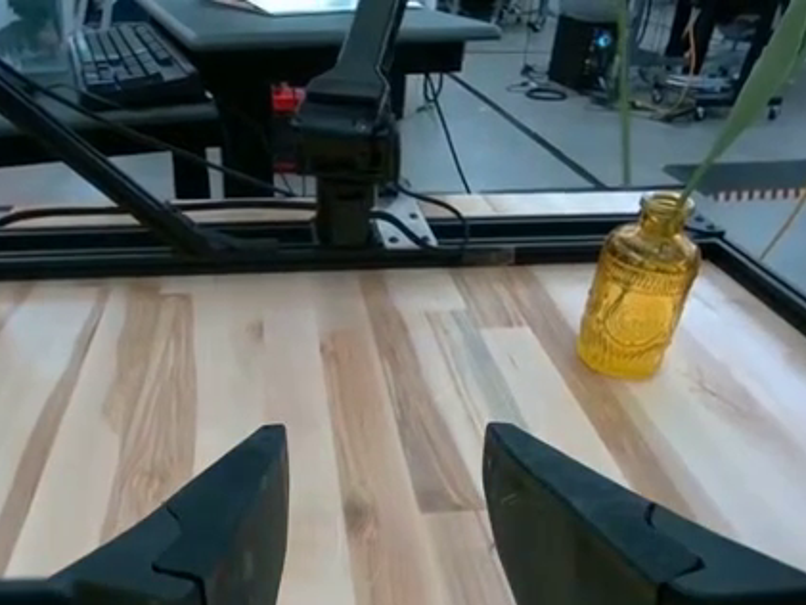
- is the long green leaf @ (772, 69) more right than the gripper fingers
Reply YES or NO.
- YES
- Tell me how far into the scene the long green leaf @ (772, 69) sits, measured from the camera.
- 0.327 metres, roughly.
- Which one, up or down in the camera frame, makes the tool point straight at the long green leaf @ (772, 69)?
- Move up in the image.
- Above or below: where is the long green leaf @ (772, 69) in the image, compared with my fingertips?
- The long green leaf @ (772, 69) appears above the fingertips in the image.
